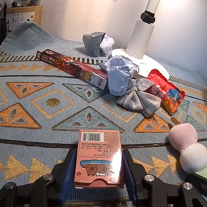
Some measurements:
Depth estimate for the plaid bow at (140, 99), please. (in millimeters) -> Around 192 millimeters.
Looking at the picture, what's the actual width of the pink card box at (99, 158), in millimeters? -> Around 40 millimeters.
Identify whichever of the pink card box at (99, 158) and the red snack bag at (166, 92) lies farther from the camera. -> The red snack bag.
